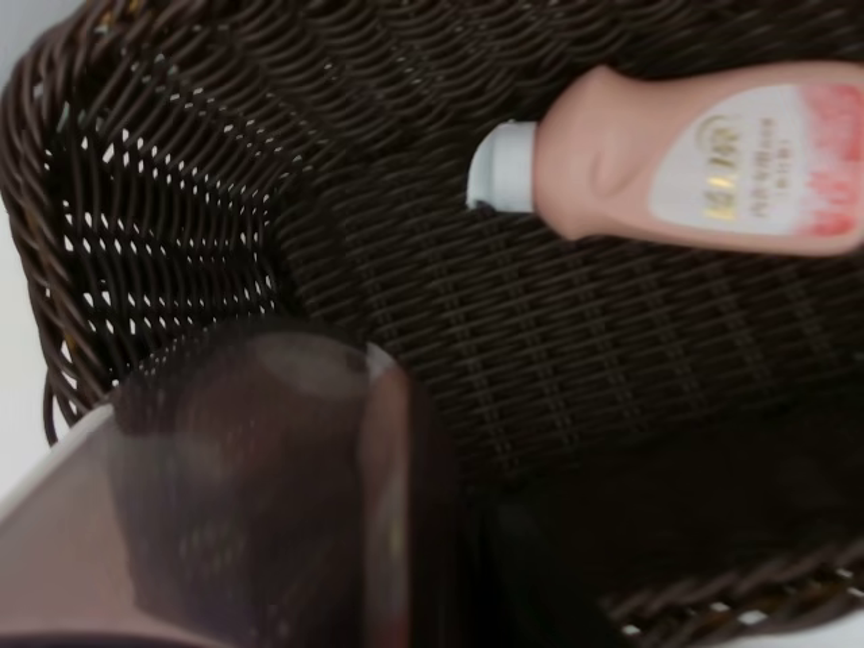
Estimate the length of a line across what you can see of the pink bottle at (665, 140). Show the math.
Physical span ≈ 5.0 cm
Endpoints: (665, 81), (665, 242)
Apparent span = 242 - 81 = 161 px
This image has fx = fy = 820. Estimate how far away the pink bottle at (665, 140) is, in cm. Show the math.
Distance = focal length · physical span / apparent span = 820 · 5.0 / 161 = 25.5 cm
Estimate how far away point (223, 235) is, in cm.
32.4
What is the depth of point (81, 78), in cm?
25.1
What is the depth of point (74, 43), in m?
0.246
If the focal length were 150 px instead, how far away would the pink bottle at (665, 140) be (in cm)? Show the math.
Distance = focal length · physical span / apparent span = 150 · 5.0 / 161 = 4.7 cm
